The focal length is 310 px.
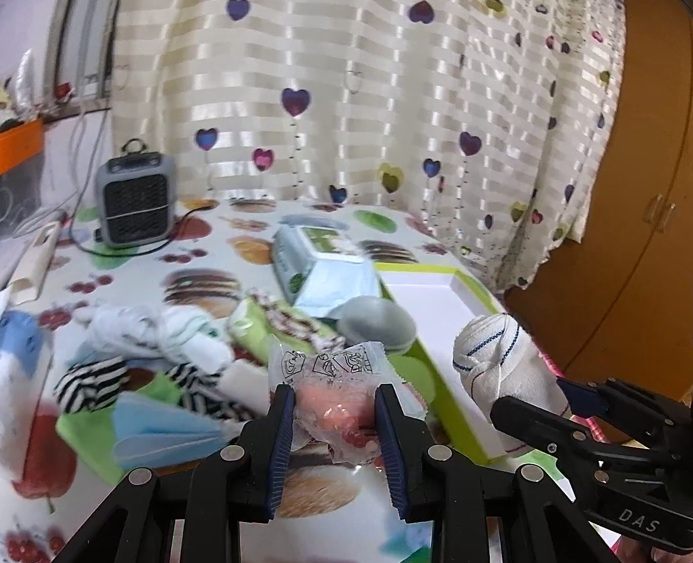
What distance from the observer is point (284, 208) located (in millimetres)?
592

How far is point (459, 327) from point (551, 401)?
0.27 metres

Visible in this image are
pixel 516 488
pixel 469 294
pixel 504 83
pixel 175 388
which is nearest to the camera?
pixel 516 488

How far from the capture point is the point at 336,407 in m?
0.11

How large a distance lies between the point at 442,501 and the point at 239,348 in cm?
25.4

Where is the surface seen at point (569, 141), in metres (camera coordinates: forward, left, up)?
(0.703, -0.684, 0.450)

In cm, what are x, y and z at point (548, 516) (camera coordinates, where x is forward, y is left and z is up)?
(4.7, -5.0, -5.4)

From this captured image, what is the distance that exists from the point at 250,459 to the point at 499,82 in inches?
35.42

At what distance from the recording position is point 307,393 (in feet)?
0.37

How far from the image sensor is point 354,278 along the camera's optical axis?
32.6 cm

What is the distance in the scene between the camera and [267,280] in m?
0.38

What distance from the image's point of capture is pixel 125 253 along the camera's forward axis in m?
0.36

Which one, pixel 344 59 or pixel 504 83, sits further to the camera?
pixel 504 83

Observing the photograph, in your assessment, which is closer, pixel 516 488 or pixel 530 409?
pixel 516 488

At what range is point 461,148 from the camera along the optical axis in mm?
739

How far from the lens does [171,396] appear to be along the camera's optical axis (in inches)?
7.75

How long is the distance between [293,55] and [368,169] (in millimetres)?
317

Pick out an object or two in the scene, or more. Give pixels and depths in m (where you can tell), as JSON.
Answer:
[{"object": "pale blue pleated face mask", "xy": [166, 432], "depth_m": 0.162}, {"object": "fruit-printed worktop", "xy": [97, 496]}]
